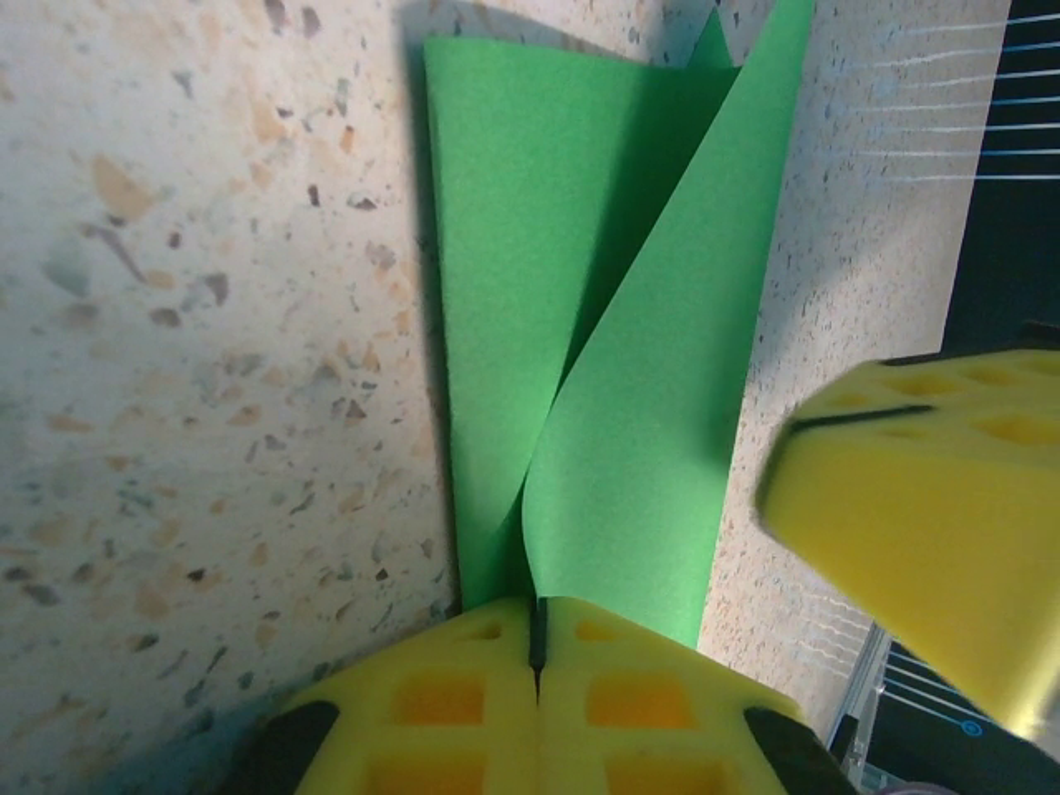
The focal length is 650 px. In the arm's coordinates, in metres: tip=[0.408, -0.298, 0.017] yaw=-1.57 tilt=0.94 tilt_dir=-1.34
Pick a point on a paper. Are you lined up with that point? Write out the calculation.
Paper: pixel (630, 380)
Going straight down, the gripper lands at: (506, 618)
Gap right in the picture ≈ 0.020 m
Gap up in the picture ≈ 0.034 m
Picture right, in the arm's axes = (cos(yaw), sin(yaw)) = (cos(-1.57), sin(-1.57)) = (0.001, -1.000)
Picture up, in the arm's axes = (-sin(yaw), cos(yaw)) = (1.000, 0.001)
Move = gap right · picture right + gap up · picture up = 0.020 · (0.001, -1.000) + 0.034 · (1.000, 0.001) = (0.034, -0.020) m
Target = tip + move = (0.408, -0.298) + (0.034, -0.020) = (0.442, -0.318) m
Length of the move = √(0.034² + (-0.020)²) = 0.039 m
Lined up (within 0.02 m)? 0.039 ≥ 0.02, so no
